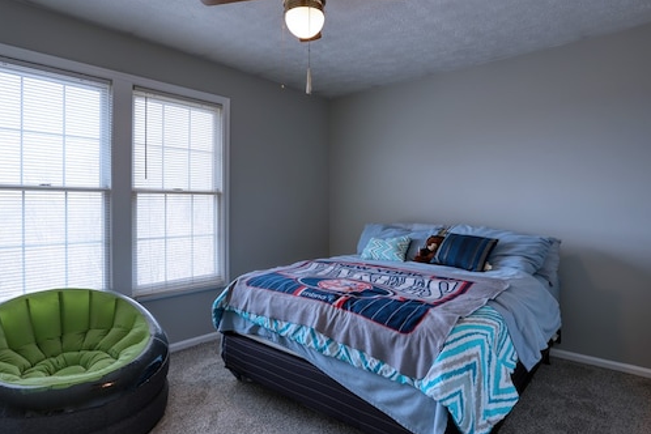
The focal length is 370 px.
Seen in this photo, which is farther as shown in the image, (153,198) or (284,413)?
(153,198)

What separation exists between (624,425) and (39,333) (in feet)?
11.7

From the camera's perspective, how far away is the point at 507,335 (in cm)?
188

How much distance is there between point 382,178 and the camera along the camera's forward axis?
4.40 m

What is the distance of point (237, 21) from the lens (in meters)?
2.70

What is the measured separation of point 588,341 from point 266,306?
8.79ft

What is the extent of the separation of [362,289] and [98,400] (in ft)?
4.89

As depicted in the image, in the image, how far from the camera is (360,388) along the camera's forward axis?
1.88 meters

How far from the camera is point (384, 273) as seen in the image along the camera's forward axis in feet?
8.83

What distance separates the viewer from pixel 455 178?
3.85 m

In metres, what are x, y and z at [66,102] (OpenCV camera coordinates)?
(-1.90, -0.84, 2.63)

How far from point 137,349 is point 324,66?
291 centimetres

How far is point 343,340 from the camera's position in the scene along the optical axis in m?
1.91

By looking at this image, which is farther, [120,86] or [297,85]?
[297,85]

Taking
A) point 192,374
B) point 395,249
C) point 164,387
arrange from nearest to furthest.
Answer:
point 164,387 < point 192,374 < point 395,249

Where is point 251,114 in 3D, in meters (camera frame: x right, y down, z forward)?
(-0.78, -1.08, 3.86)

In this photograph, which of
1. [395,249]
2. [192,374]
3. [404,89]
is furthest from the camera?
[404,89]

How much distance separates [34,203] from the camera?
2.49m

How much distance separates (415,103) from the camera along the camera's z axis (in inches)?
161

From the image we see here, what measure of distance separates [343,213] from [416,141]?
4.20 ft

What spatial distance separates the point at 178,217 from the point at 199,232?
254 millimetres

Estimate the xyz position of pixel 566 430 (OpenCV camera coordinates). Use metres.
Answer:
(1.36, 1.21, 2.18)
